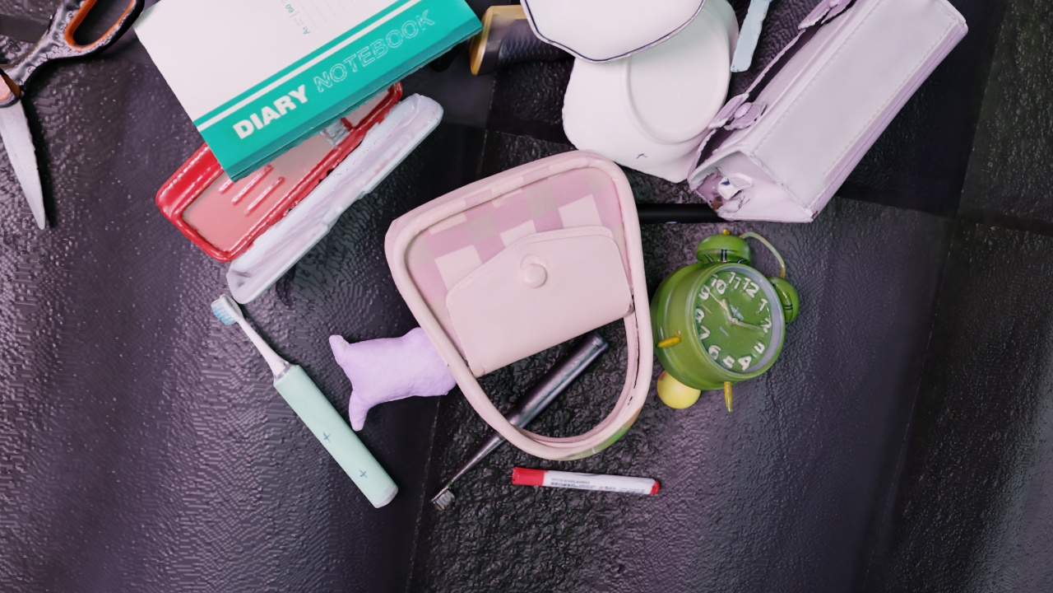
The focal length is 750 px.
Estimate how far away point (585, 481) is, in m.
0.703
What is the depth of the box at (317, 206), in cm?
55.0
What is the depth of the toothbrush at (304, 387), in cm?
62.4
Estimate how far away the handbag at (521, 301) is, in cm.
60.3
